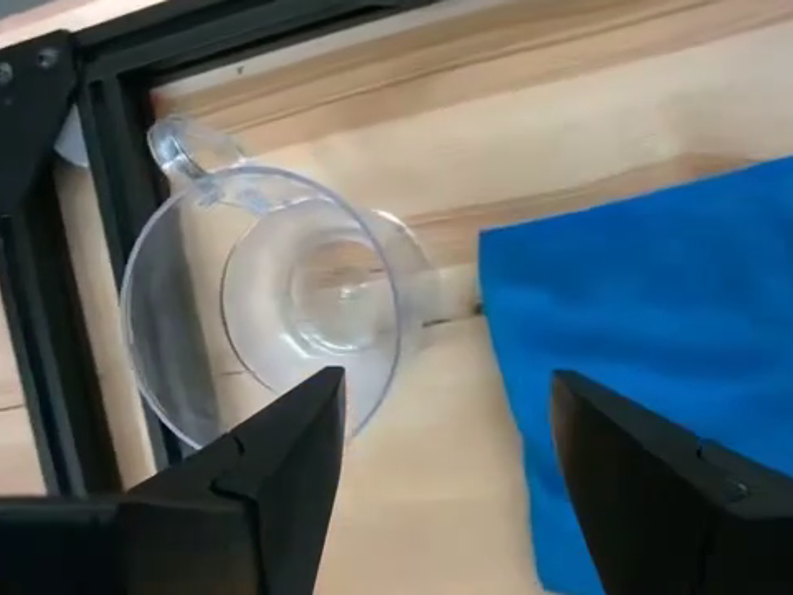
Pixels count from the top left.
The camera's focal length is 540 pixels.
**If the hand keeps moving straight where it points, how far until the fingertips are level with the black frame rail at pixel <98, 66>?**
Close to 0.116 m.

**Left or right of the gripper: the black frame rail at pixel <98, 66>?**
Left, as far as I can tell.

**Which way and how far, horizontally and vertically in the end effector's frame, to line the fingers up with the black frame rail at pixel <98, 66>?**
Move 0.125 m left and 0.070 m up.

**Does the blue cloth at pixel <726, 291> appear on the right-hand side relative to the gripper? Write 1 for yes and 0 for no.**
1

